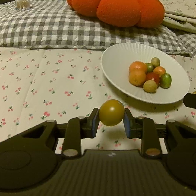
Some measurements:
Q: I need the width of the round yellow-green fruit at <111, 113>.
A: Around 0.030 metres across.
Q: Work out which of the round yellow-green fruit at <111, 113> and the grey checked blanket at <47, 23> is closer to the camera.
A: The round yellow-green fruit, by the look of it.
